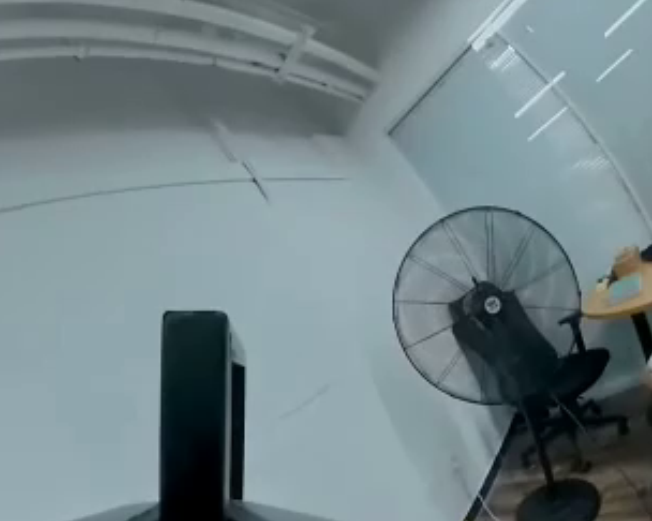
(1) distance from camera to point <264, 427>?
Options: 5.21 m | 1.73 m | 1.00 m | 3.00 m
Solution: 1.00 m
(2) distance from camera to point <464, 519>?
Options: 0.37 m | 0.18 m | 1.44 m | 0.73 m
Solution: 1.44 m
(3) distance from camera to point <397, 129>?
Options: 2.75 m | 0.75 m | 5.27 m | 1.44 m
Solution: 2.75 m
(4) distance from camera to point <153, 417>?
Options: 0.77 m | 1.43 m | 2.67 m
Solution: 0.77 m
